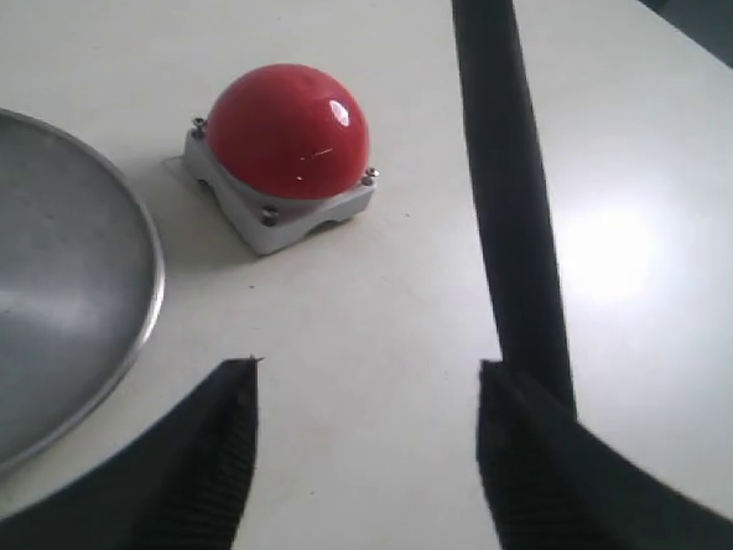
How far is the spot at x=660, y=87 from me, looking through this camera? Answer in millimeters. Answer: About 649 millimeters.
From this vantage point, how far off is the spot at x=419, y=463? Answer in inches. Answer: Maybe 11.7 inches.
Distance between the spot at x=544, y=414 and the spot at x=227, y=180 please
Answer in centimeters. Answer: I get 26.0 centimeters.
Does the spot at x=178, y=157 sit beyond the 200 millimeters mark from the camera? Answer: yes
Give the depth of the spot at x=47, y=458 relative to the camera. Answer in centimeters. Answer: About 24.1 centimeters.
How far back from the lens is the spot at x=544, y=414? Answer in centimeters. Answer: Somewhere near 9.6 centimeters.
